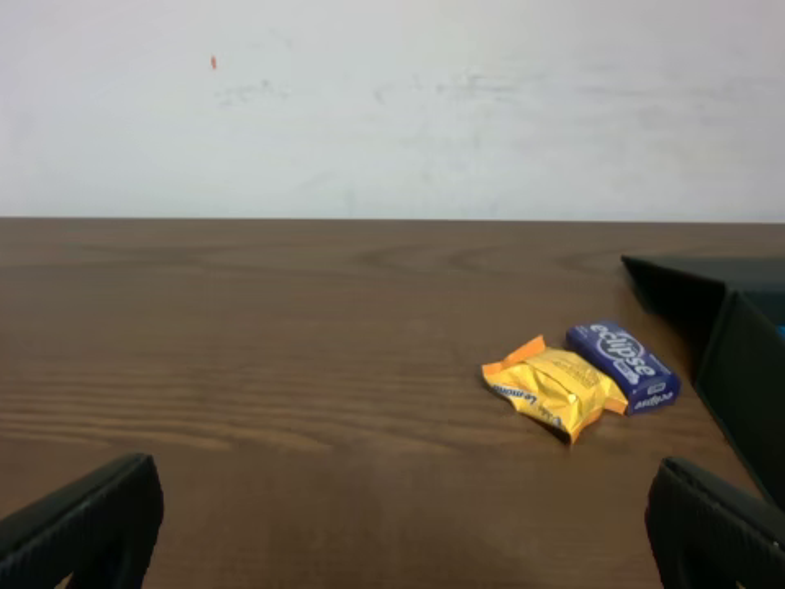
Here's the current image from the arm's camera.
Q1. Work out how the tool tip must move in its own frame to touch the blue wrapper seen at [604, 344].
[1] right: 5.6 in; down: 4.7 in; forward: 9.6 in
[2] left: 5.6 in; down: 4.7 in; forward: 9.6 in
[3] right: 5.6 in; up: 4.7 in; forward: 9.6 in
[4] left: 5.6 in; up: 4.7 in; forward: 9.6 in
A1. 1

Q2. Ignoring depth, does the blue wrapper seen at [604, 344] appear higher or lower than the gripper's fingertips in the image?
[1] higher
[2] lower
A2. 1

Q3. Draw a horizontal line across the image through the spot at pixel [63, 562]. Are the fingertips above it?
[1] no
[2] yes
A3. 2

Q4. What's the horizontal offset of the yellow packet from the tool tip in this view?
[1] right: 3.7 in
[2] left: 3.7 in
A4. 1

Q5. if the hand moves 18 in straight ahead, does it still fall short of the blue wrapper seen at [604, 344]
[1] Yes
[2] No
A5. 2

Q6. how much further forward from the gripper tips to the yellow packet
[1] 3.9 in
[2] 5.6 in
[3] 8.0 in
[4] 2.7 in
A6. 3

